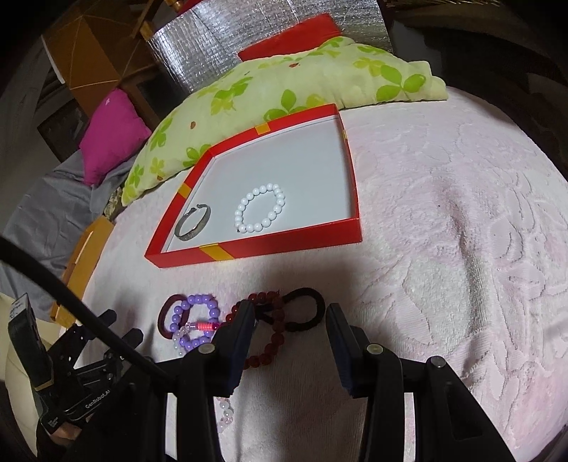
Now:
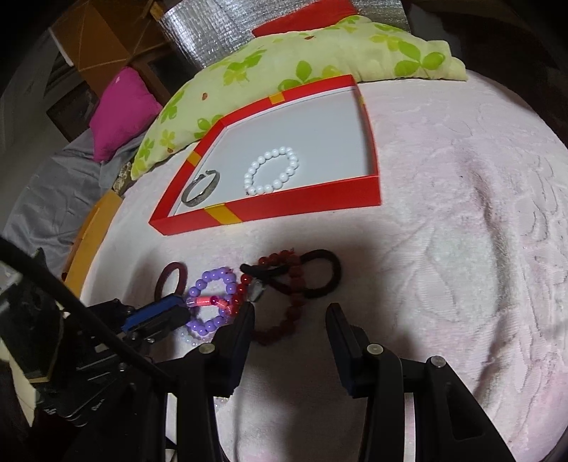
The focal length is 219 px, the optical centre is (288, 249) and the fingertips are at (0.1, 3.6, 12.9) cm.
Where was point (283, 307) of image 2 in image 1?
[269, 335]
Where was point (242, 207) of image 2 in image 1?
[234, 246]
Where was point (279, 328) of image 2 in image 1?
[267, 354]
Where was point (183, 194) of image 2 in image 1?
[176, 227]
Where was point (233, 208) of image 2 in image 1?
[226, 247]
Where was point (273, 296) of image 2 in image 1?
[264, 328]
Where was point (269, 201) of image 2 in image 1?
[259, 241]
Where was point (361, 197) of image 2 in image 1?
[343, 236]
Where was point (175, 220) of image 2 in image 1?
[171, 255]
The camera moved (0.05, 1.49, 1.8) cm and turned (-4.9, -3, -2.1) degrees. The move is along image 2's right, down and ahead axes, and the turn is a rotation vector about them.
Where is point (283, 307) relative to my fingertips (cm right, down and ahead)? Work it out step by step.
Same point in image 1: (269, 335)
Lens distortion: small
Without the rotation = (269, 335) rotated by (4.9, 3, 2.1) degrees = (278, 313)
Disparity in y = 313 - 307 = 6 px, too small to triangulate
Estimated depth ≈ 14.4 cm
Right of the camera = (x - centre x) · depth / focal length = (283 - 288) · 14.4 / 219 = -0.3 cm
Down from the camera = (y - centre y) · depth / focal length = (307 - 249) · 14.4 / 219 = 3.8 cm
Offset = (right, down, depth) - fingertips = (-0.3, 3.8, 14.4) - (0.1, 3.6, 12.9) = (-0.4, 0.2, 1.5) cm
Between the fingers? maybe
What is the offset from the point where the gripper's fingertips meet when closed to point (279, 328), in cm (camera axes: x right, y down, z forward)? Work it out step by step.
Same point in image 1: (267, 354)
Lens distortion: small
Without the rotation = (267, 354) rotated by (4.9, 3, 2.1) degrees = (276, 331)
Disparity in x = 276 - 279 = -3 px, too small to triangulate
Estimated depth ≈ 13.6 cm
Right of the camera ≈ -0.6 cm
Down from the camera ≈ 5.1 cm
Offset = (right, down, depth) - fingertips = (-0.6, 5.1, 13.6) - (0.1, 3.6, 12.9) = (-0.7, 1.5, 0.7) cm
Between the fingers? maybe
